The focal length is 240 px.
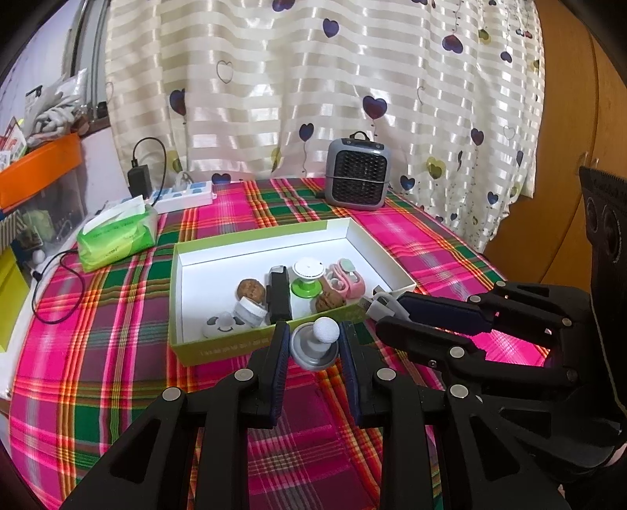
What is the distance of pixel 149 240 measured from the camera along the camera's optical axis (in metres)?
0.287

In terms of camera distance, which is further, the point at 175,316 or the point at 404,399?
the point at 175,316

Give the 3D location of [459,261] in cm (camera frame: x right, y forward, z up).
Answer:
(24.1, 34.7, 0.8)

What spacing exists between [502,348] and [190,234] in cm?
46.0

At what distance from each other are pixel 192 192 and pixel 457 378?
47.8 cm

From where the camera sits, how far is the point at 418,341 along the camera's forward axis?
0.108 m

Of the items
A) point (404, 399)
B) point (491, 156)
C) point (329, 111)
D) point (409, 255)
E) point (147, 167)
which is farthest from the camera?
point (491, 156)

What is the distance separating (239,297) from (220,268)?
7.0 cm

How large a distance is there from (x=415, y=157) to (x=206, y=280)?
0.606 m

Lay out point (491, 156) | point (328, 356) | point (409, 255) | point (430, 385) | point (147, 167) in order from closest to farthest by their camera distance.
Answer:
point (328, 356)
point (430, 385)
point (409, 255)
point (147, 167)
point (491, 156)

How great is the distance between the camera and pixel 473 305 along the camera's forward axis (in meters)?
0.112

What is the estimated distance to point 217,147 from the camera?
0.447 meters

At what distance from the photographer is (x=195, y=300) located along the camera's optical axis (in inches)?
9.32

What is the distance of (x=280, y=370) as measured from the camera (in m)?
0.085

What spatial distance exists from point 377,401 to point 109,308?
0.978ft

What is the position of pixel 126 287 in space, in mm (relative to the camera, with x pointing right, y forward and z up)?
(-236, 237, -27)

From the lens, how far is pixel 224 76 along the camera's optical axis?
0.338m

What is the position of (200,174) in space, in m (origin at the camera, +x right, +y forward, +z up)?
(-0.257, 0.477, 0.209)

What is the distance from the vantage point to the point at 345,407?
0.168 meters

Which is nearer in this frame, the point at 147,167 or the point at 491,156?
the point at 147,167

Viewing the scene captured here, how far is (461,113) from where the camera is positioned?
0.512 meters

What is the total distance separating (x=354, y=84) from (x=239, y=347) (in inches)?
23.59
